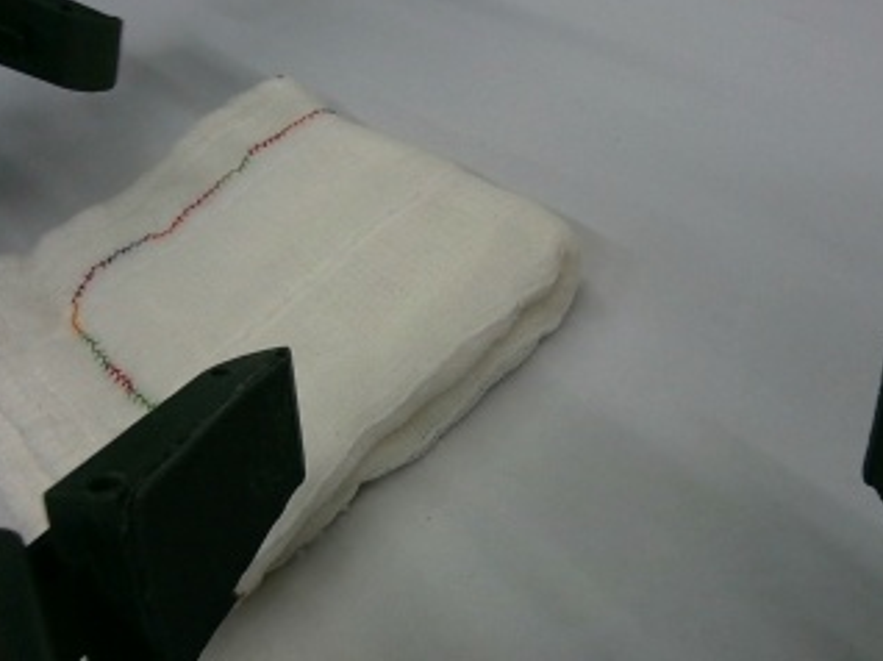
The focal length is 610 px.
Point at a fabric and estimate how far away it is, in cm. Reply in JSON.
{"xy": [304, 237], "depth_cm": 16.5}
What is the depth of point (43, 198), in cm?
22.3
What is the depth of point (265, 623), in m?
0.13
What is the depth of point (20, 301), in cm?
18.3
